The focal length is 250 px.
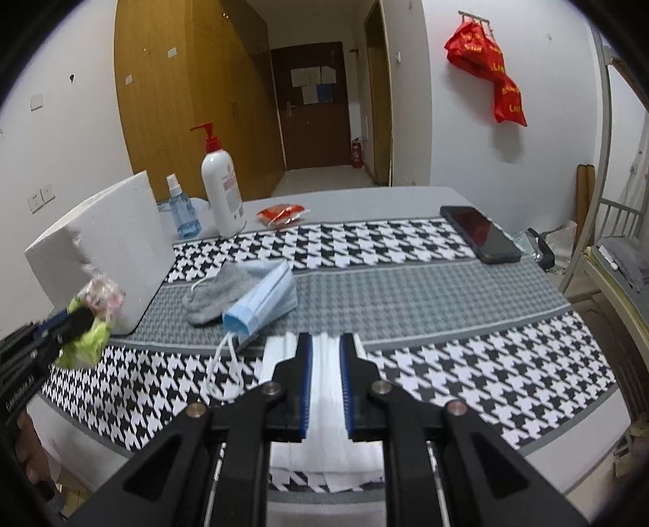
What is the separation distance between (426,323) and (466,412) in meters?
0.168

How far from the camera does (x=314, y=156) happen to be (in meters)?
3.522

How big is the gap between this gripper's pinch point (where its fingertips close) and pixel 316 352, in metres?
0.084

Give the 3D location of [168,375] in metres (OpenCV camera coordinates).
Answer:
(-0.153, 0.097, 0.193)

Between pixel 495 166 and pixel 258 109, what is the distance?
235.9 cm

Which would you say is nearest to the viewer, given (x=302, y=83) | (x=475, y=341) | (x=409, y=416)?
(x=409, y=416)

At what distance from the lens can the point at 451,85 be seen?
849 millimetres

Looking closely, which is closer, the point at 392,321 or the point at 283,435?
the point at 283,435

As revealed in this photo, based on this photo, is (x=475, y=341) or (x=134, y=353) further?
(x=134, y=353)

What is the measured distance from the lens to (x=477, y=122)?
0.949m

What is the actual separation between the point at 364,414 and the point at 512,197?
1.714 meters

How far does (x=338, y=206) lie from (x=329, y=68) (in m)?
3.590

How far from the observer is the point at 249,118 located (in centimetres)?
193.7

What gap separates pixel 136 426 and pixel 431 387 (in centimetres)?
26.2

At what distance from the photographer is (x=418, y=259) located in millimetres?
301

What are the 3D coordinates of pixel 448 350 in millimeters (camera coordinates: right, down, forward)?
(109, 66, 193)

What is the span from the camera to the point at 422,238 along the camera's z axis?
1.114 ft

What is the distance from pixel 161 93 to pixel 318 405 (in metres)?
1.683

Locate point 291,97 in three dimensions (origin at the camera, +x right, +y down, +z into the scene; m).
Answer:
(-0.484, -2.610, 2.931)

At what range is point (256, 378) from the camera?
192 millimetres

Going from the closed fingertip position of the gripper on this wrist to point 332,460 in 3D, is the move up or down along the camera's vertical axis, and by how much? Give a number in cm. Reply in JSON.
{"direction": "down", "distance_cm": 8.8}

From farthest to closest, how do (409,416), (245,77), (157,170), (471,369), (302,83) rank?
(302,83) > (245,77) > (157,170) > (471,369) > (409,416)

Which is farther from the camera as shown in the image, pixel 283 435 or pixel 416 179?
pixel 416 179

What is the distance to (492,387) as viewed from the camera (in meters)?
0.156

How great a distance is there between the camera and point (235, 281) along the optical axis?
25.5cm

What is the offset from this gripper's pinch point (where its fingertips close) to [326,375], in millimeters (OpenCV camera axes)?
(0, 43, 60)

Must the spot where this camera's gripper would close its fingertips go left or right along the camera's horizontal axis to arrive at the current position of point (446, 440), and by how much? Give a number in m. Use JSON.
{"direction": "right", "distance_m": 0.036}
